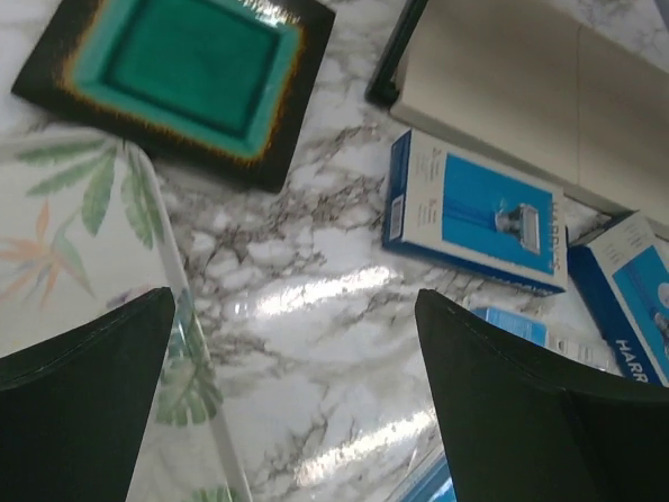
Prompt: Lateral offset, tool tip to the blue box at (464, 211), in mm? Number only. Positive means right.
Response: +148

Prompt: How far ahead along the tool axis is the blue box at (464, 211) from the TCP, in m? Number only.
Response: 0.203

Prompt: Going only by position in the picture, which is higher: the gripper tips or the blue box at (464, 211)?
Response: the blue box at (464, 211)

